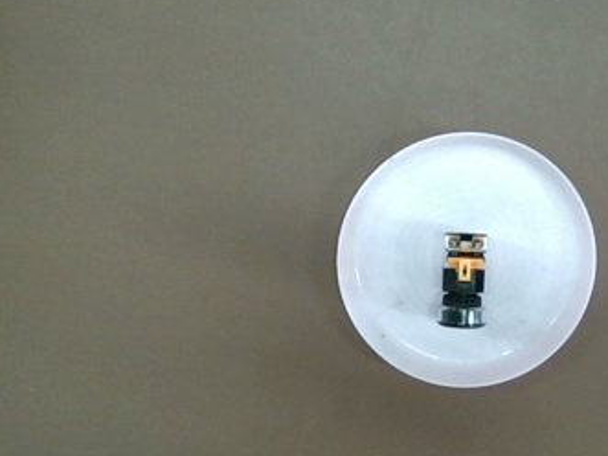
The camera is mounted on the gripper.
- Range to point (366, 449)? In cm, please. Number only.
= 54.3
- What margin of depth does point (213, 289) have over point (607, 2)? In cm, please. Number only.
= 7.5
- How far is point (337, 92) from me, looking through this camera? In cm, please. Number only.
= 51.3
- Say the depth of point (478, 453). In cm, please. Number only.
= 52.8
